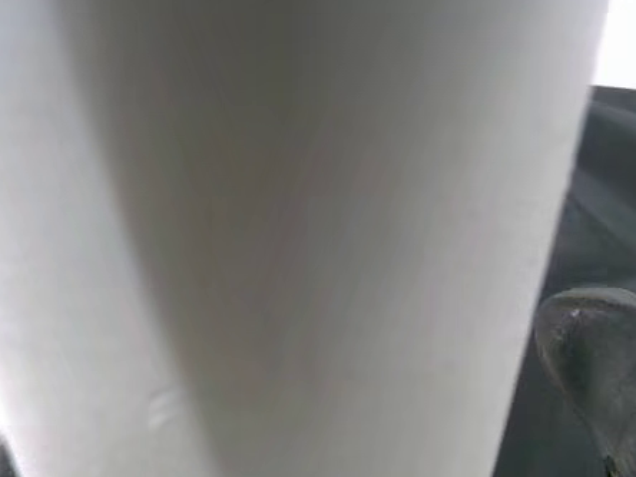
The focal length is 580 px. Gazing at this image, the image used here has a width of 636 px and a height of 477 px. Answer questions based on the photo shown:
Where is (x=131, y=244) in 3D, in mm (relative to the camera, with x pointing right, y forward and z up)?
(-24, 73, -1)

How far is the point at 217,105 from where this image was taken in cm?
7.8

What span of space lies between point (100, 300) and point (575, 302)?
0.07 meters

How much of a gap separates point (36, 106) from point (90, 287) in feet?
0.10

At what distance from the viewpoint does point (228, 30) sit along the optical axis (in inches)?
3.18

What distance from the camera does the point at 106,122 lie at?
0.07 metres

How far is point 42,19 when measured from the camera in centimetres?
8.4

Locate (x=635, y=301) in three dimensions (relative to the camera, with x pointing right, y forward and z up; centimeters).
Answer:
(4.6, 8.2, -0.9)

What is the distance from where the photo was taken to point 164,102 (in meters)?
0.07

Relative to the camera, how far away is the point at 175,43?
7.4cm

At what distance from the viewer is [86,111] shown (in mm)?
75

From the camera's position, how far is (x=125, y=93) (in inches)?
2.76

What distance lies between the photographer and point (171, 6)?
0.07m

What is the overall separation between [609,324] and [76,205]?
7.3 cm

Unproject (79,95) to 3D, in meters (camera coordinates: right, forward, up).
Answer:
(-0.032, 0.077, 0.019)
